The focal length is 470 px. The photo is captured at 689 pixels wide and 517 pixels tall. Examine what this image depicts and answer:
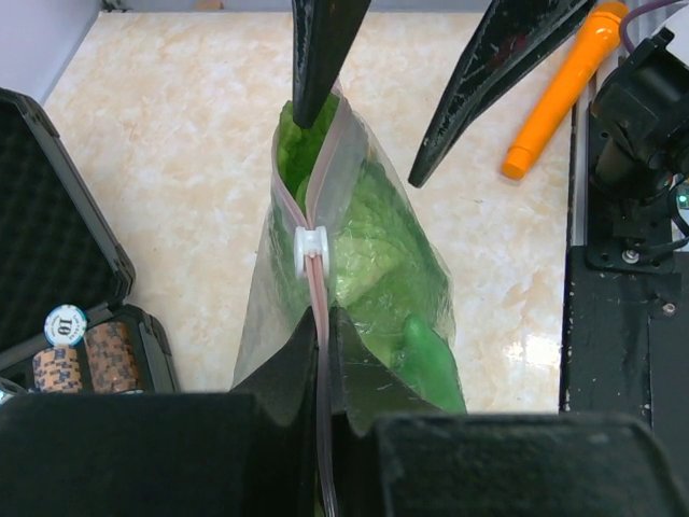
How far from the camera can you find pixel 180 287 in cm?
49.2

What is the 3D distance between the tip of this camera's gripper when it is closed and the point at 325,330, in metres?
0.029

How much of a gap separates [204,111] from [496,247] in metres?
0.404

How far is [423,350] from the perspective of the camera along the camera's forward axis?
170mm

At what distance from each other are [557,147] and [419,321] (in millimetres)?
407

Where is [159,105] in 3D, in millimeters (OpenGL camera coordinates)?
(-251, 208, -619)

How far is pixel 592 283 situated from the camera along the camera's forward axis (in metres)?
0.427

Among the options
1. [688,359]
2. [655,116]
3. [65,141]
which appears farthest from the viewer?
[65,141]

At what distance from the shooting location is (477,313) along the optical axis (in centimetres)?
43.4

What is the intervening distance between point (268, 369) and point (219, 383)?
374mm

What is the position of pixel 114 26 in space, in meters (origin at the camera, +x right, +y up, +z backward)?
(-0.364, 0.367, -0.715)

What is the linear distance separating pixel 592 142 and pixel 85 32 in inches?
29.82

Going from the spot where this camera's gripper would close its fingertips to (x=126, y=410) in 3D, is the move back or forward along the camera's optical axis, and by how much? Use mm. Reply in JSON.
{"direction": "back", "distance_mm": 115}

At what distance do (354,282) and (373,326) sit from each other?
17 millimetres

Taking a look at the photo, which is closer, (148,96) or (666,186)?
(666,186)

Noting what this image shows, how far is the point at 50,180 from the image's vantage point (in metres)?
0.419

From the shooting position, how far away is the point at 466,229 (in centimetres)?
47.2

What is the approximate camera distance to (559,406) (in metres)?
0.394

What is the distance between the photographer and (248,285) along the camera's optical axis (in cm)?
47.9

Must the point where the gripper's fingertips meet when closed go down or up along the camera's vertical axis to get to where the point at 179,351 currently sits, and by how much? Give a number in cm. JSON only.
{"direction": "down", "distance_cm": 7.4}

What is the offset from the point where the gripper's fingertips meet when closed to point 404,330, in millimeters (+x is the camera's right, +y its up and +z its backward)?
(27, -6, -18)

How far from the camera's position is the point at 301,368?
0.309 ft

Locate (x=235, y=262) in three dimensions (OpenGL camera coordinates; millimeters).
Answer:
(-117, -4, -494)

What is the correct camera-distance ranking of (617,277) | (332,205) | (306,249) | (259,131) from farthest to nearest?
(259,131) → (617,277) → (332,205) → (306,249)

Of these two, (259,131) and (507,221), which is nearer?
(507,221)

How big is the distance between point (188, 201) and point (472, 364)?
0.358 m

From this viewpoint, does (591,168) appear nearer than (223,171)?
Yes
